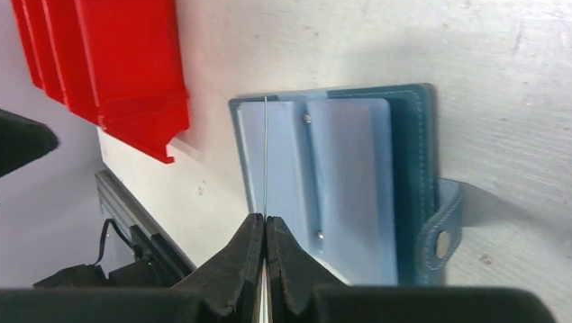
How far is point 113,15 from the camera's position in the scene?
0.286 m

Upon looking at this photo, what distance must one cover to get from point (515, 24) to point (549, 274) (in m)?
0.091

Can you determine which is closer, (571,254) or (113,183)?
(571,254)

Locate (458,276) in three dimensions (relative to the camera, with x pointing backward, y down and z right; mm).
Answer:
(-176, 52, 78)

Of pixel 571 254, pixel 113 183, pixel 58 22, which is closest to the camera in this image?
pixel 571 254

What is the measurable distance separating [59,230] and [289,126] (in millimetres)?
661

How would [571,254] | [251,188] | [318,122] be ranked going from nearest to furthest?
[571,254] → [318,122] → [251,188]

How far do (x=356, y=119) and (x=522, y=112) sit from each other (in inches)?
2.72

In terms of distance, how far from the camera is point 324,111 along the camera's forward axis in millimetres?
205

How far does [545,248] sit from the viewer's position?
5.71 inches

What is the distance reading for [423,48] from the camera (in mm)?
165

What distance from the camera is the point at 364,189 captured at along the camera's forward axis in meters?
0.198

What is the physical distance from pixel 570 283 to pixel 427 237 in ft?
0.179

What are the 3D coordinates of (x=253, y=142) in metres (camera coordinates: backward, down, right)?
(-0.270, -0.013, -0.023)

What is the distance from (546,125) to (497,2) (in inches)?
1.81

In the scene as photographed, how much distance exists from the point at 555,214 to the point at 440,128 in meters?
0.052

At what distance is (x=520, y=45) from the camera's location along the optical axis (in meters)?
0.137

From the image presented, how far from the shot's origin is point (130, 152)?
1.732ft

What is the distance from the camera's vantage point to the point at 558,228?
5.53 inches

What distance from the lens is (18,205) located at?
64.9 centimetres

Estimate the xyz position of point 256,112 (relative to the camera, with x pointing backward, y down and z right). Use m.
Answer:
(-0.257, -0.032, -0.020)

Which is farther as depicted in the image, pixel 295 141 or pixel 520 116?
pixel 295 141
